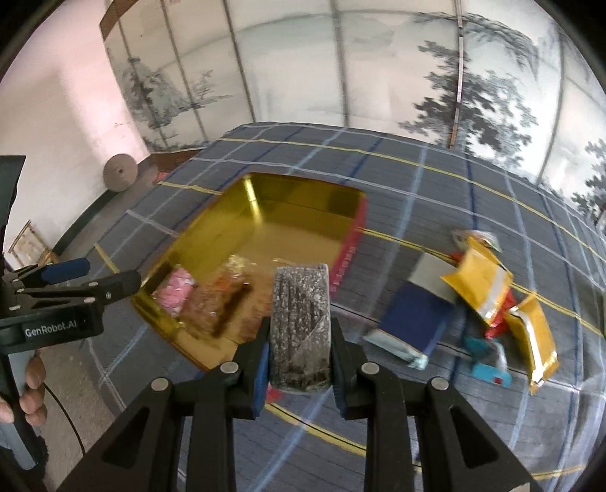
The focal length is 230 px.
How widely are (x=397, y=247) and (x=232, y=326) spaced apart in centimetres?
20.3

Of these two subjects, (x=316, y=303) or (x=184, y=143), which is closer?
(x=316, y=303)

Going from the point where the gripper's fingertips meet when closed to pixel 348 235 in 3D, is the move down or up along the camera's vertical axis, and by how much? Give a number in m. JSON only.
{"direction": "up", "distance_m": 0.060}

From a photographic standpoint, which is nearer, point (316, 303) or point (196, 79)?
point (316, 303)

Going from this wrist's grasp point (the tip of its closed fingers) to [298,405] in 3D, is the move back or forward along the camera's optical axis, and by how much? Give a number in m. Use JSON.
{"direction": "forward", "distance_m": 0.036}

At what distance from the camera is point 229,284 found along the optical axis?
0.23m

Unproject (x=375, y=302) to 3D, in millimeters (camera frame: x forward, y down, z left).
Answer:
(216, 40, -74)

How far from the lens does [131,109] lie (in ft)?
4.40

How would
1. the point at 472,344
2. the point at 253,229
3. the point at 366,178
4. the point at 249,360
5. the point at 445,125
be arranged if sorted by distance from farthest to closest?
1. the point at 445,125
2. the point at 366,178
3. the point at 253,229
4. the point at 472,344
5. the point at 249,360

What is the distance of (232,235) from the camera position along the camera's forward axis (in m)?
0.30

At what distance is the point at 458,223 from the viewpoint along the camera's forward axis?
26.5 centimetres

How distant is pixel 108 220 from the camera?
1777 mm

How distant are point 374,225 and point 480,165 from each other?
0.35m

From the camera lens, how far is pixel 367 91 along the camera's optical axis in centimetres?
75.9

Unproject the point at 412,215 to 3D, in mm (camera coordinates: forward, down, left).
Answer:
(285, -63, -155)

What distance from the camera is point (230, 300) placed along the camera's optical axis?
0.744 feet

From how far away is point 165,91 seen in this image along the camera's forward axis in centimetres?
109.9

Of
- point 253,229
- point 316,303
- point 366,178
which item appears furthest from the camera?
point 366,178

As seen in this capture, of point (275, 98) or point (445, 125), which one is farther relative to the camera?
point (275, 98)

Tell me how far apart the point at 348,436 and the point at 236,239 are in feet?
0.85

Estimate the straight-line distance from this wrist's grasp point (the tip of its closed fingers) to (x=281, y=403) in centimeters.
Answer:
9.2

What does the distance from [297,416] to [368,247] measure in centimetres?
19.3

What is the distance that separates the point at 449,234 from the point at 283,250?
21.7cm

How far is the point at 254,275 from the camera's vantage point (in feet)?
0.85

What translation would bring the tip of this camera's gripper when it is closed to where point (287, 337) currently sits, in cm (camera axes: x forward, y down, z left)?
(-2.8, -0.2, 0.6)

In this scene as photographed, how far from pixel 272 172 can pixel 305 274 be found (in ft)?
1.10

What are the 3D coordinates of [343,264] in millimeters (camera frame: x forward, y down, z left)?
(224, 3, -44)
